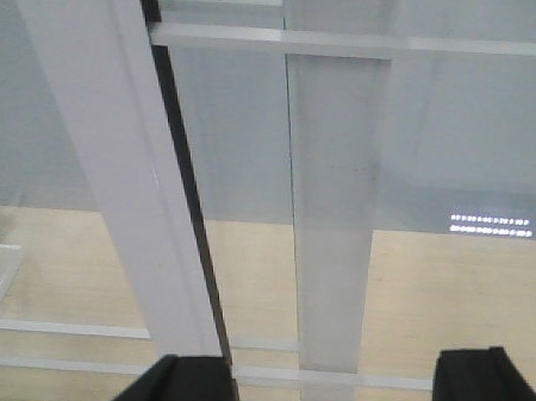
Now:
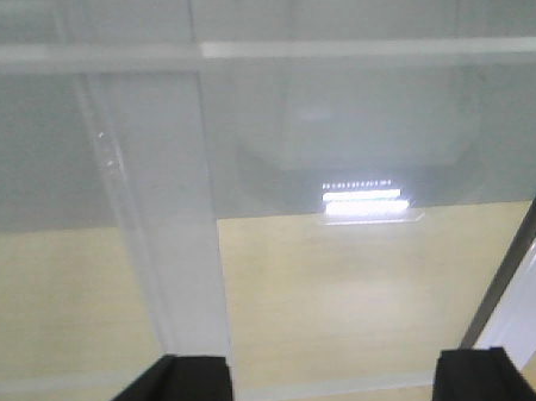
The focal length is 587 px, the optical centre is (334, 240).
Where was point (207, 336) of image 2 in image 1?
[345, 317]
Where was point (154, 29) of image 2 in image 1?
[365, 23]
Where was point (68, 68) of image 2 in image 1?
[288, 52]
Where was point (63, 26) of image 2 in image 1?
[293, 16]
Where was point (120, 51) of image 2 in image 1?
[334, 41]
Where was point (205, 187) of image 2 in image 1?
[375, 172]
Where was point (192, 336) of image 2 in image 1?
[332, 314]
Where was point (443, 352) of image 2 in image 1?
on the gripper
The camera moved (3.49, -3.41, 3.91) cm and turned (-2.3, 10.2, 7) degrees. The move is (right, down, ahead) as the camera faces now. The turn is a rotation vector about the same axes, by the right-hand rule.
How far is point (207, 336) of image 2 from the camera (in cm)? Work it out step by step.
Same point in image 1: (345, 317)
Lens distortion: small
Without the rotation = (345, 317) rotated by (2.3, -10.2, -7) degrees = (248, 298)
Shift in x = 248 − 207 = 41 px
Pixels from centre = 248 − 334 = -86 px
Depth = (focal length × move right − pixels from centre × move ahead) / shift = (587 × 3.49 − (-86) × 3.91) / 41 = (2048.63 − (-336.26)) / 41 = 2384.89 / 41 = 58.2 cm
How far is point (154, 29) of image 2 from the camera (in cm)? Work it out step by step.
Same point in image 1: (365, 23)
Lens distortion: small
Without the rotation = (365, 23) rotated by (2.3, -10.2, -7) degrees = (231, -2)
Shift in x = 231 − 154 = 77 px
Pixels from centre = 231 − 334 = -103 px
Depth = (focal length × move right − pixels from centre × move ahead) / shift = (587 × 3.49 − (-103) × 3.91) / 77 = (2048.63 − (-402.73)) / 77 = 2451.36 / 77 = 31.8 cm
